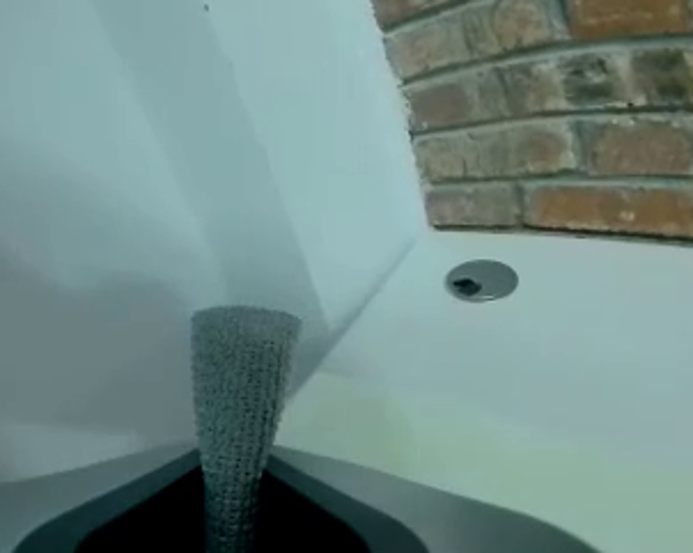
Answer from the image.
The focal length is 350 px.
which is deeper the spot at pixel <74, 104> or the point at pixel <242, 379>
the spot at pixel <74, 104>

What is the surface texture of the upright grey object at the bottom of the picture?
It has a rough, woven or knitted-looking texture.

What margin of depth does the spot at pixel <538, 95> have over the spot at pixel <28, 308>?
75 millimetres

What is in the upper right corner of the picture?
It is a section of brick wall.

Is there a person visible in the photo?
No, there is no person visible in the photo.

